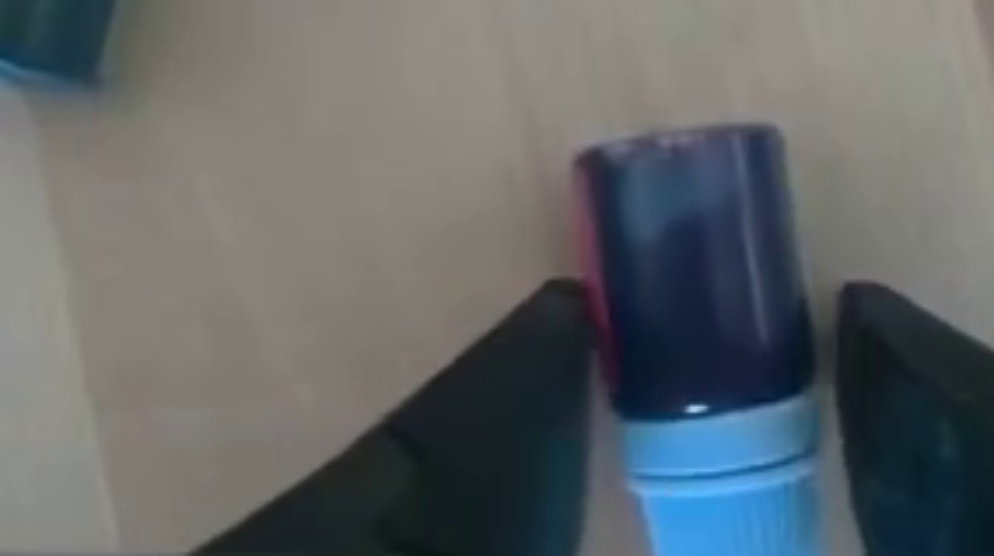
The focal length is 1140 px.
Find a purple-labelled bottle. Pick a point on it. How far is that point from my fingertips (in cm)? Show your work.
Where the fingertips would meet: at (718, 369), depth ≈ 10.9 cm
Purple-labelled bottle: at (684, 190), depth ≈ 9.8 cm
Forward = object depth − fingertip depth = 9.8 − 10.9 = -1.1 cm
Right of the fingertips ≈ -0.4 cm
Down from the fingertips ≈ -1.7 cm
Distance = √(forward² + right² + down²) = √((-1.1)² + (-0.4)² + (-1.7)²) = 2.1 cm
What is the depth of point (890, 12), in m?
0.112
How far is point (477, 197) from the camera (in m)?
0.110
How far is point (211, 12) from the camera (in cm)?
11.0
